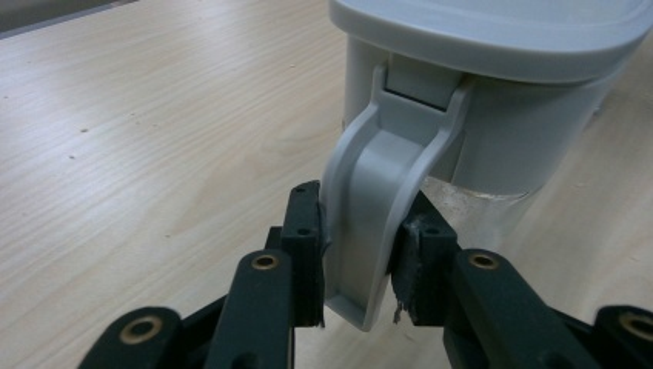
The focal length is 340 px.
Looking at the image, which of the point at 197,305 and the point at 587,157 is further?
the point at 587,157

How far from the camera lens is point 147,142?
0.224 meters

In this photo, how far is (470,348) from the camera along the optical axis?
0.068m

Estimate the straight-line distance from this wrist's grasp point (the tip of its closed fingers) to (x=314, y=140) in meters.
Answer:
0.116

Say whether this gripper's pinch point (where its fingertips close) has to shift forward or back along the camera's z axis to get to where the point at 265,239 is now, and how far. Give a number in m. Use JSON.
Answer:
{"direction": "forward", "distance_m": 0.057}

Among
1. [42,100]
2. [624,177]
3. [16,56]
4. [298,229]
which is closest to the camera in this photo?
[298,229]

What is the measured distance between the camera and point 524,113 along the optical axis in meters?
0.069

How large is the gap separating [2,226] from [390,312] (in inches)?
8.11

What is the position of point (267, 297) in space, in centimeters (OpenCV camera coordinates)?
(-1.1, 2.1, 6.1)

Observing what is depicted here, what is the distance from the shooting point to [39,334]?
0.140 metres

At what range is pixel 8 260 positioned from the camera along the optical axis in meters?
0.163

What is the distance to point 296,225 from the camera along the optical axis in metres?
0.079

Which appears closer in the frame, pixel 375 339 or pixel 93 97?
pixel 375 339

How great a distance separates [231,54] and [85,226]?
198 mm

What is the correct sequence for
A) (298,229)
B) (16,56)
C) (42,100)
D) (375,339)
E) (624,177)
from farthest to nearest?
(16,56) → (42,100) → (624,177) → (375,339) → (298,229)

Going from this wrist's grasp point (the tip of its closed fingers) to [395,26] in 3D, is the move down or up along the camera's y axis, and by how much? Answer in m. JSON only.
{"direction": "up", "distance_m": 0.038}

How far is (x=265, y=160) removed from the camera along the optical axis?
21.0 cm

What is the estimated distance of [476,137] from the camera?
0.247 ft

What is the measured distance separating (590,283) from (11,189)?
1.023ft

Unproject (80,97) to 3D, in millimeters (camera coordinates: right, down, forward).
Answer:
(-195, -69, 263)

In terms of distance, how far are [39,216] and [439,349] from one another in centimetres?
21.5

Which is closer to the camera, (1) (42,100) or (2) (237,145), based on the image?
(2) (237,145)

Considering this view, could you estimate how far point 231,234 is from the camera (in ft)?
0.567

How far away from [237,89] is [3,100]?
7.15 inches

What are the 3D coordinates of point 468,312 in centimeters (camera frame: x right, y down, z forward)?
(2.7, 2.4, 6.2)

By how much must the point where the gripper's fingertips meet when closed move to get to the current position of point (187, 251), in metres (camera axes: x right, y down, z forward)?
(-0.079, 0.026, 0.053)

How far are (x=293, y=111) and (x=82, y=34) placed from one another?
26.9 cm
